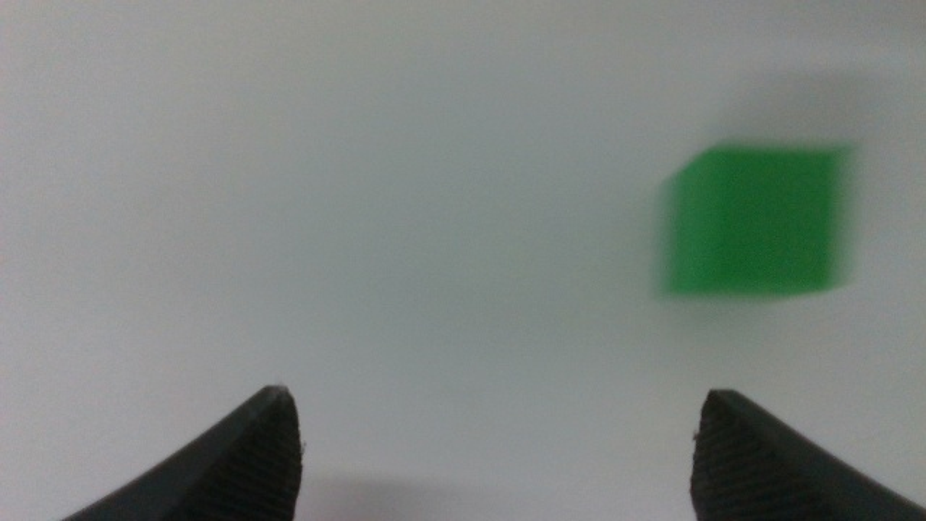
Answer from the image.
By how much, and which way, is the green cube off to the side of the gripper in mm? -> 93 mm right
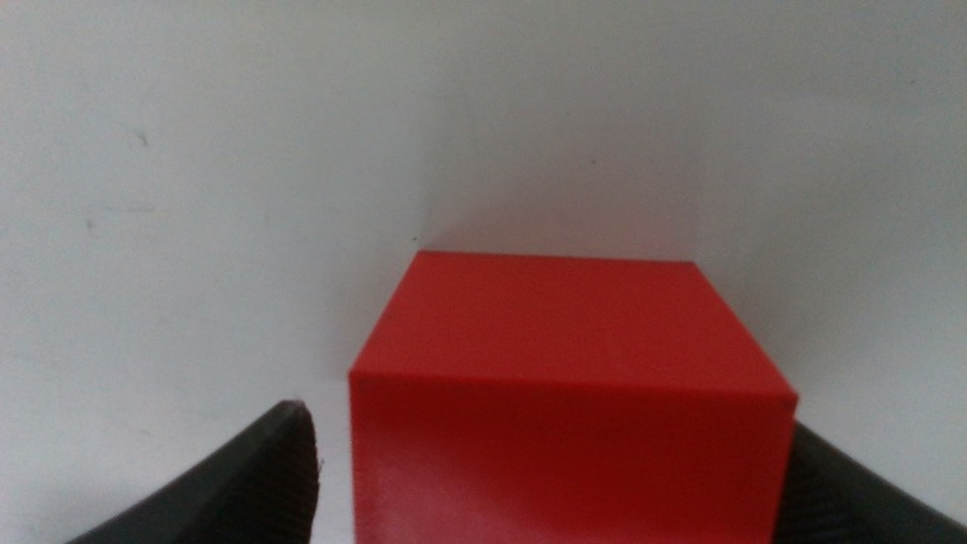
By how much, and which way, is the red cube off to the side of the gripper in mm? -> 5 mm right
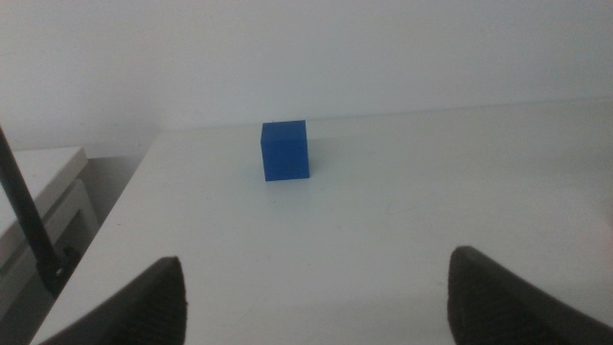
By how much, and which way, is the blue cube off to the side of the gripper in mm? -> 28 mm left
